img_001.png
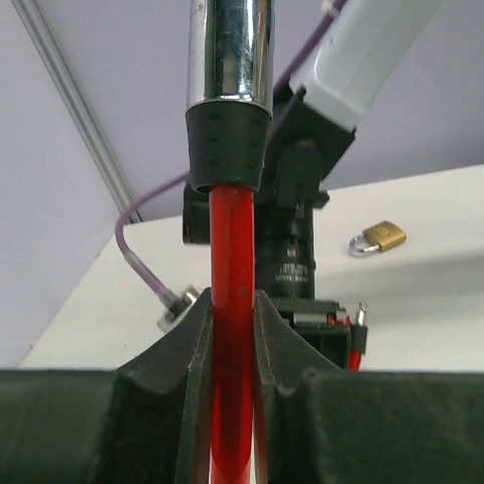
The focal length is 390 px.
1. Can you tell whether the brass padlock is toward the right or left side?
right
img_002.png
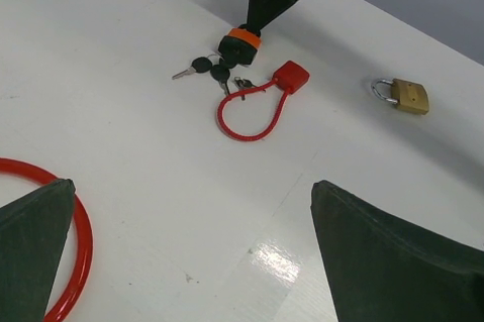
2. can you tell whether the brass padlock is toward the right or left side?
right
